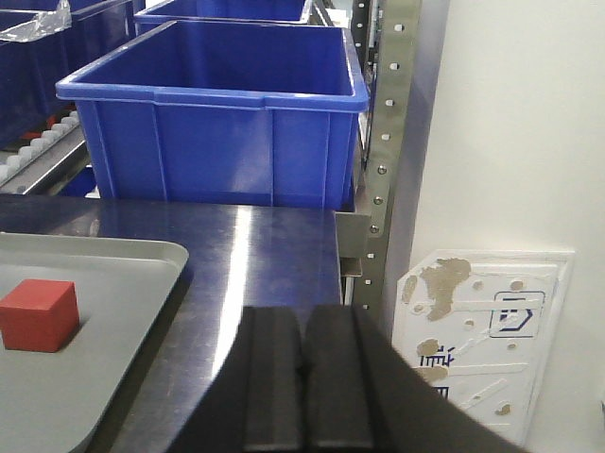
Q: Sideways, where's the tray compared to the fingertips (cm)? Round it.
A: I'd say 12 cm to the left.
Q: Is the red block further left than the gripper is? Yes or no?
A: Yes
Q: How much farther forward along the approach axis is the red block than the fingertips (cm)? Round it.
A: 15 cm more.
Q: How far to go forward till I'm level with the tray (cm)? Round it.
A: Something like 26 cm.
